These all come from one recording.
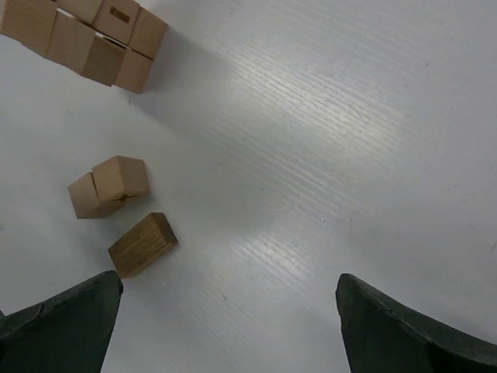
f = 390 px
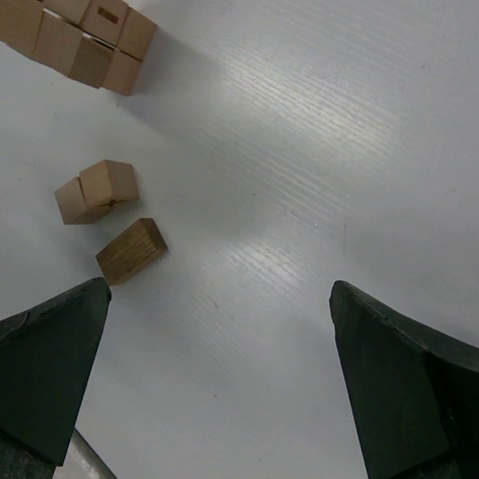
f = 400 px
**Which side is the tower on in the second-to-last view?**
Left.

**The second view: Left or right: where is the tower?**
Left.

